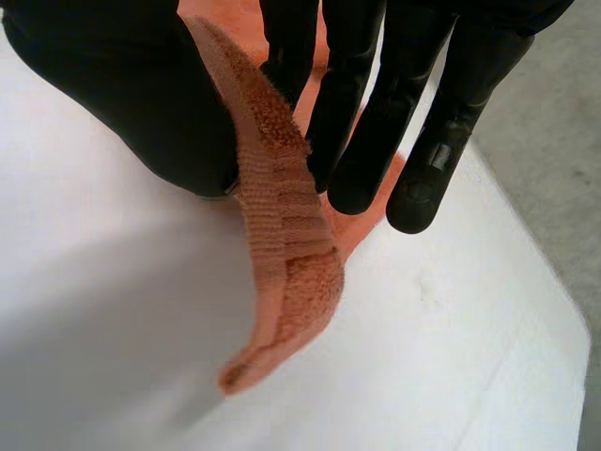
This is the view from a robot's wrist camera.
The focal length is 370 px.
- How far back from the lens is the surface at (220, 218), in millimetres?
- The camera is 246 mm from the surface at (220, 218).
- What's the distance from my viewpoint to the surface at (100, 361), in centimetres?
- I'd estimate 16.8 cm.
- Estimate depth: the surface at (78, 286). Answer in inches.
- Roughly 7.0 in from the viewpoint.
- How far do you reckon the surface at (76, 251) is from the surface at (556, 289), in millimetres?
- Somewhere around 668 mm.
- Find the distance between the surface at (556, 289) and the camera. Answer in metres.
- Around 0.586 m.
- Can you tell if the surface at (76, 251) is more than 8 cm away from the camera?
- yes
